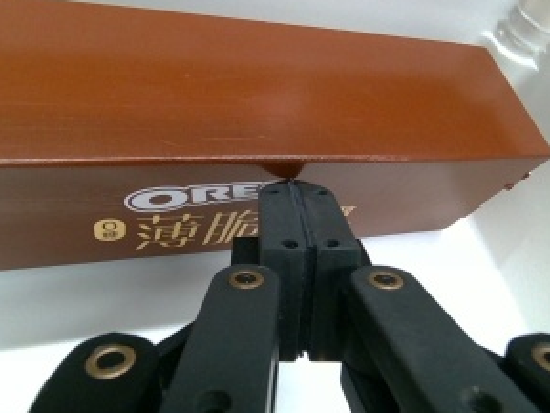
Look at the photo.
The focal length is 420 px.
1. Estimate the real-world distance between the spot at (165, 165) and the spot at (254, 195). (in millimetres) A rough figure will do.
28 millimetres
2. Estimate the real-world distance between the spot at (193, 64) and the spot at (172, 320). (in millimetres) A rough figure will do.
73 millimetres
3. Estimate the real-world distance between the spot at (105, 12) and the spot at (56, 161). (in millimetres) A rough figure will do.
45 millimetres
4. Report the depth value at the spot at (226, 98). (in millimetres) A rough figure will do.
101 millimetres
5. Does the spot at (254, 195) fall at a range of less than 200 millimetres from the camera? Reply YES or NO.
YES
